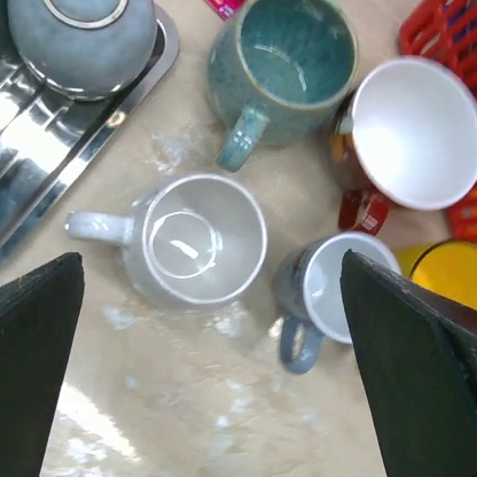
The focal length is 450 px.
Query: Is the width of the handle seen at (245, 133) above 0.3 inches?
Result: yes
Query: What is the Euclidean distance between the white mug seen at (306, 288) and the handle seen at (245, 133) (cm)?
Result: 10.9
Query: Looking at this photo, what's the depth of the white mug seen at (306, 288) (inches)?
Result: 11.0
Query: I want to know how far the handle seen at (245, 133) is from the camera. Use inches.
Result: 11.9
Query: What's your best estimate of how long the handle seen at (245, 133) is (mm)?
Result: 44
